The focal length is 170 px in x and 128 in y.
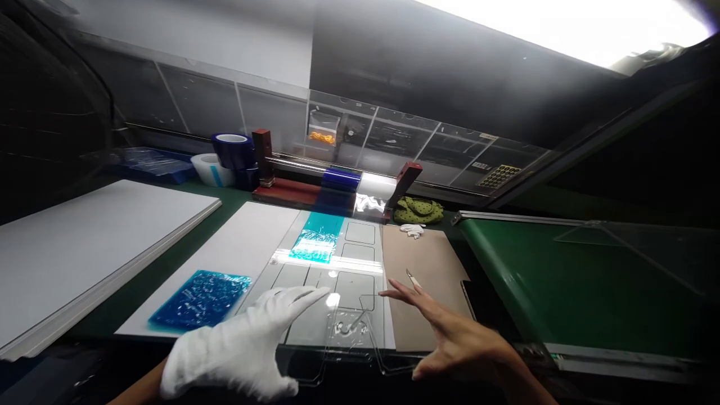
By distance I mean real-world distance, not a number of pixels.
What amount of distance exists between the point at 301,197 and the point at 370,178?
0.29 meters

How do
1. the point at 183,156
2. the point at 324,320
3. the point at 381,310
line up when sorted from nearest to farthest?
1. the point at 324,320
2. the point at 381,310
3. the point at 183,156

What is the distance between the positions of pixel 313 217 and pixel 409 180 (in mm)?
393

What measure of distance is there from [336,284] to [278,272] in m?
0.17

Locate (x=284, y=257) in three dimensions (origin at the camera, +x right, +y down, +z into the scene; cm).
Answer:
(-22.3, 22.4, 53.4)

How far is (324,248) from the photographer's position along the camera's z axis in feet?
1.91

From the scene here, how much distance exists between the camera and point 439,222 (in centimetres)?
94.0

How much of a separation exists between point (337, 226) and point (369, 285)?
0.27 m

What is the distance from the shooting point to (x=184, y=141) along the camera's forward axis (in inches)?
28.42

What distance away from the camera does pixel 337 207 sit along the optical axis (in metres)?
0.69

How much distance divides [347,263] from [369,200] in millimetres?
303

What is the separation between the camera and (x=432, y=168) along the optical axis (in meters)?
0.75

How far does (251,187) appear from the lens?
0.73 m

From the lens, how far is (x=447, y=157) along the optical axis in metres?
0.70

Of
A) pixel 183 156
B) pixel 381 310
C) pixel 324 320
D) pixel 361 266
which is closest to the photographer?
pixel 324 320

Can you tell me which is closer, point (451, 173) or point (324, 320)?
point (324, 320)

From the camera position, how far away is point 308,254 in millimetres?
556

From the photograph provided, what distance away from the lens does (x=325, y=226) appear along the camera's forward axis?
0.64m

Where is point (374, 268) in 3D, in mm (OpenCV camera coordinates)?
(58, 287, 571)

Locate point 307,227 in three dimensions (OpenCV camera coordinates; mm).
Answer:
(-177, 119, 625)

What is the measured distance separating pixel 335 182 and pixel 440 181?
480 millimetres

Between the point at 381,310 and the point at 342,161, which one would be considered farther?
the point at 342,161
